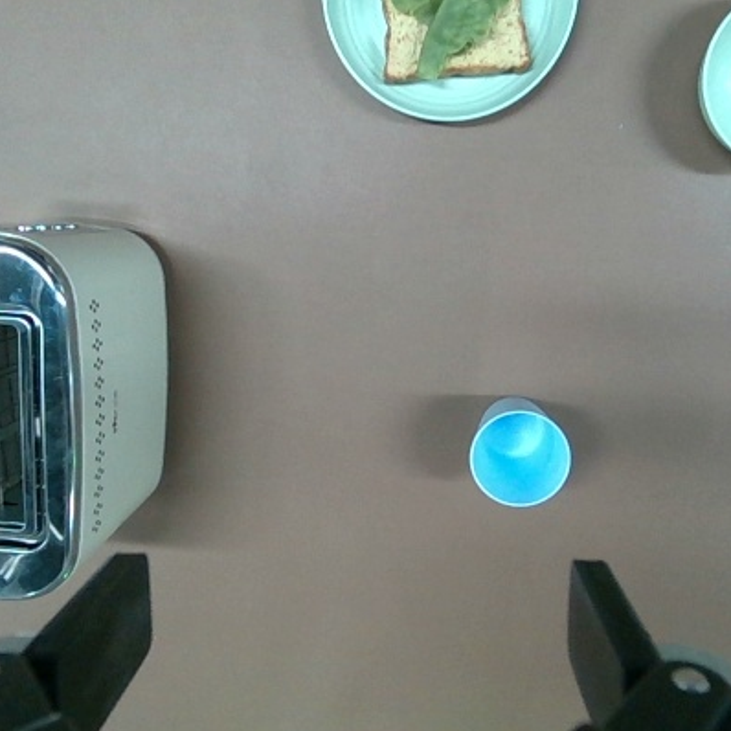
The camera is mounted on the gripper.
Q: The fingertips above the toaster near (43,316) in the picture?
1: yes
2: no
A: 2
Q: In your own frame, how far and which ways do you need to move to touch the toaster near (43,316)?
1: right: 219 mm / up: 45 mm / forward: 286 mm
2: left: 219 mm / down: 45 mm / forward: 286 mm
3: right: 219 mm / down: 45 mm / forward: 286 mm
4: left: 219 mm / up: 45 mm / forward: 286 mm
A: 4
